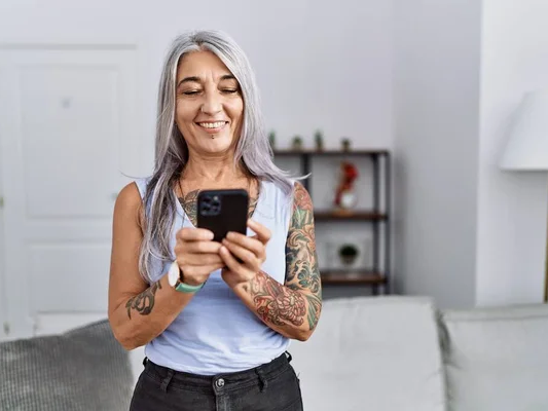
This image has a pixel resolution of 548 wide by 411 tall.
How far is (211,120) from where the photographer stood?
3.33 feet

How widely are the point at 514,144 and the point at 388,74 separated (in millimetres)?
2074

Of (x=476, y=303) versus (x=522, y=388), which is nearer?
(x=522, y=388)

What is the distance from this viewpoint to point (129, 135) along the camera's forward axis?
13.9ft

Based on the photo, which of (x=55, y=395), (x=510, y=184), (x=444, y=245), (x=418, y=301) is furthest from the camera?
(x=444, y=245)

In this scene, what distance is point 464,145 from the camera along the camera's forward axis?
2.72 m

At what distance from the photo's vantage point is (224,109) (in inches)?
40.1

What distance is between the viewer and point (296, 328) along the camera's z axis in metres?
0.99

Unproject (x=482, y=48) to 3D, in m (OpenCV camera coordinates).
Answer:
(0.83, -0.62, 2.47)

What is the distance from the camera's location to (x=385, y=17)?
417cm

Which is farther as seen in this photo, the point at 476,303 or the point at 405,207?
the point at 405,207

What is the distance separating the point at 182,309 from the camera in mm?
960

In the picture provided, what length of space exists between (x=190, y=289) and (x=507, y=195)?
196cm

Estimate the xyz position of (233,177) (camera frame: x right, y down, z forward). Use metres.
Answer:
(-0.07, -0.05, 1.10)

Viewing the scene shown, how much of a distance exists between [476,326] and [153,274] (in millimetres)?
1288

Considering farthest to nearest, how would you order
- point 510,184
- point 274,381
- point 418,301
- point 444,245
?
point 444,245 → point 510,184 → point 418,301 → point 274,381

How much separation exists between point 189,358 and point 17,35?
3.78m

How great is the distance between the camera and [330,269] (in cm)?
416

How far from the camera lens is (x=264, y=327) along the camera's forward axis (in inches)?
40.1

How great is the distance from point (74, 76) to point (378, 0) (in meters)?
2.11

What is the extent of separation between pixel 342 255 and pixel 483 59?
1876 millimetres

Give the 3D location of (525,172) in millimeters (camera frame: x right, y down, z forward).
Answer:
(1005, -133, 2486)

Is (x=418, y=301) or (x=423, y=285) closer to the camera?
(x=418, y=301)
